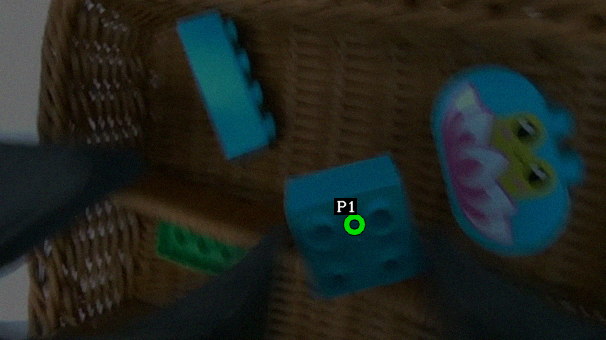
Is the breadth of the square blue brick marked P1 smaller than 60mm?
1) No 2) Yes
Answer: 2) Yes
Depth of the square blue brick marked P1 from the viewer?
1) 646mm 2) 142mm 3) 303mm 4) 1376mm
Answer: 2) 142mm
